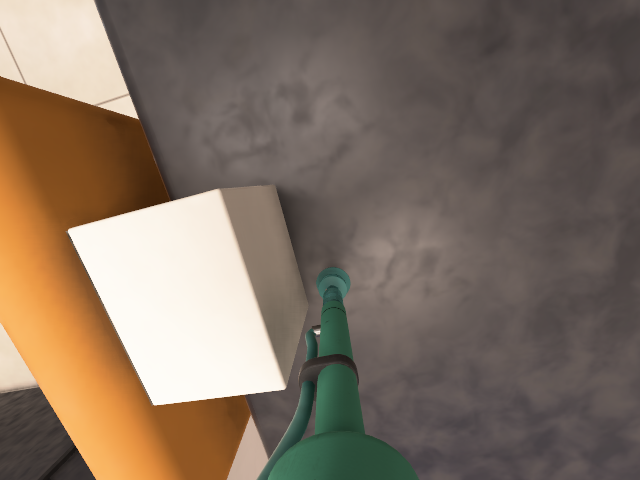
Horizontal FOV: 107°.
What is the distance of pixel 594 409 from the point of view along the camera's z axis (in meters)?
0.240

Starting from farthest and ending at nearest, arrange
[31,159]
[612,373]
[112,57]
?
1. [112,57]
2. [612,373]
3. [31,159]

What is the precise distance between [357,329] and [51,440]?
4.753ft

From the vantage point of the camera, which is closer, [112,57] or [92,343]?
[92,343]

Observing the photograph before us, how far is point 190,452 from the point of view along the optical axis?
0.756 ft

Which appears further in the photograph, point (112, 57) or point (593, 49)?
point (112, 57)

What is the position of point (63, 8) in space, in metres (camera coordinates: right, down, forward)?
(-0.934, -0.843, 0.863)

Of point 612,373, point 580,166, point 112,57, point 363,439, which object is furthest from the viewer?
point 112,57

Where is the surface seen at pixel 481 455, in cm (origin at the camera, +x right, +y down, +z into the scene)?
(18.1, 24.1, 26.5)

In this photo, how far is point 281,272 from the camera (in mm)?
174

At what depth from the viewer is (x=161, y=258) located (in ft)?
0.407

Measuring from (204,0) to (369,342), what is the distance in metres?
0.323

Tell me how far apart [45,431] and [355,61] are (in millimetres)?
1676

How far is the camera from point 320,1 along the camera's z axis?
17.4 centimetres

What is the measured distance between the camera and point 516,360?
233 mm

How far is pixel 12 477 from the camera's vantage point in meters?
0.802

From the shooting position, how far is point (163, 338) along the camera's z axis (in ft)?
0.448

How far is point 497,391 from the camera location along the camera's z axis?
24.4 centimetres

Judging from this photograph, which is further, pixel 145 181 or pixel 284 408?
pixel 284 408

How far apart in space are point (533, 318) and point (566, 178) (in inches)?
4.99

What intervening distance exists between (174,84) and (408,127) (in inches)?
7.67

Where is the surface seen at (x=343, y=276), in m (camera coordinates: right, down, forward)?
(0.022, 0.034, 0.222)

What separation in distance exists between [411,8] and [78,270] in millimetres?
307
